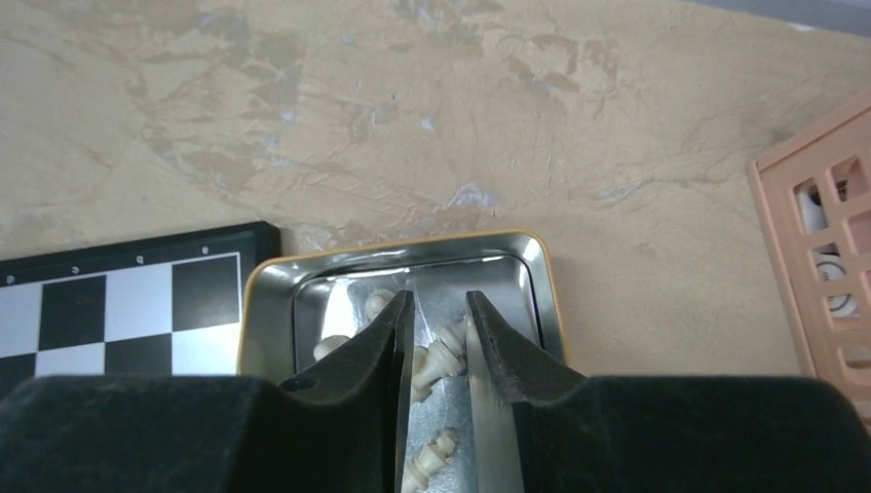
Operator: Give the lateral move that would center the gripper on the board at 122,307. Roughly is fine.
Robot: left: 146 mm
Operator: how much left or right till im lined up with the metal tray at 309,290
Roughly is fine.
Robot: left: 61 mm
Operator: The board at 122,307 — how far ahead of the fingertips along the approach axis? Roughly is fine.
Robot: 26 mm
